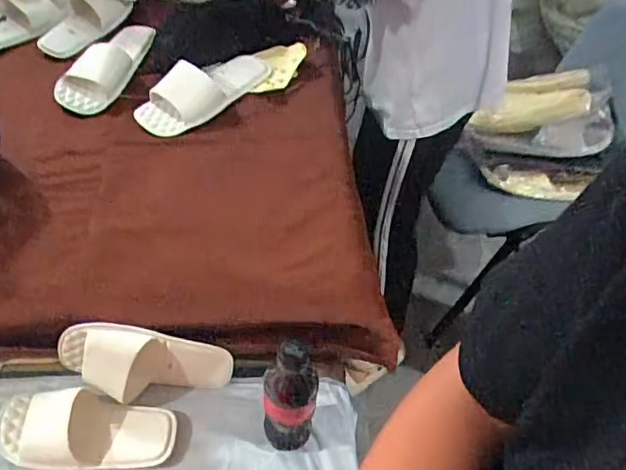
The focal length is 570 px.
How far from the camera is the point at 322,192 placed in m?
0.88

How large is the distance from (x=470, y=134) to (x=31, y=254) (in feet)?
3.06

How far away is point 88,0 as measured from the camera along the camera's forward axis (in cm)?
109.2

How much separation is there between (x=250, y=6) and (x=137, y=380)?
801mm

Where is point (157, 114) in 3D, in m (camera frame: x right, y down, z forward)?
(-0.271, -0.209, 0.981)

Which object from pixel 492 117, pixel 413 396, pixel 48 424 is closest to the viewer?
pixel 413 396

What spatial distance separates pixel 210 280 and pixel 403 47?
0.56 meters

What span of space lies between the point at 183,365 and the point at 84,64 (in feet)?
1.80

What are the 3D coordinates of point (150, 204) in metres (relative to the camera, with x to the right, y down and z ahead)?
(-0.249, -0.047, 0.862)

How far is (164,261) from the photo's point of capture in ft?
2.61

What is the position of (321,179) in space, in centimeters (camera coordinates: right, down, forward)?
(1.2, -8.6, 88.7)

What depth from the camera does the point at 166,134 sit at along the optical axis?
0.97 m

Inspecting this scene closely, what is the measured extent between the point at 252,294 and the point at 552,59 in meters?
1.65

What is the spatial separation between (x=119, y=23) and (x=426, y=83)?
632mm

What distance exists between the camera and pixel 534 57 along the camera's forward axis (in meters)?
2.02

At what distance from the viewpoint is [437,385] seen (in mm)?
417

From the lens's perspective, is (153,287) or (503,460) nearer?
(503,460)

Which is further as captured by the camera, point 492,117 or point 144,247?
point 492,117

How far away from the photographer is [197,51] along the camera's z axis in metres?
1.33

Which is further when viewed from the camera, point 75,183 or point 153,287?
point 75,183

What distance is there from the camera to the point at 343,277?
2.844 ft

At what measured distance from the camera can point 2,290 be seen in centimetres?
77.2

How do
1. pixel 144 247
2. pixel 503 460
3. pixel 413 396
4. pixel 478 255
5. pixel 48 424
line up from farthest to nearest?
pixel 478 255 → pixel 144 247 → pixel 48 424 → pixel 413 396 → pixel 503 460
